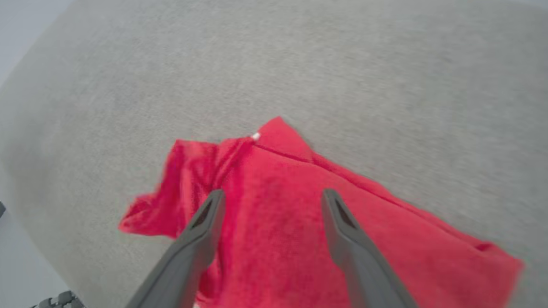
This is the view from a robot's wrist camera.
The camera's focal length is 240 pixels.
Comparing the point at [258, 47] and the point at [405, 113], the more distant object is the point at [258, 47].
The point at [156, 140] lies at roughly 23.9 cm from the camera.
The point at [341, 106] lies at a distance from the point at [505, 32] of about 16.8 cm.
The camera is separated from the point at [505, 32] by 21.2 cm.
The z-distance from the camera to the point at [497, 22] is 21.8 cm.
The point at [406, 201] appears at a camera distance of 17.1 cm.
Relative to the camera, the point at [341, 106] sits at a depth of 20.6 cm.
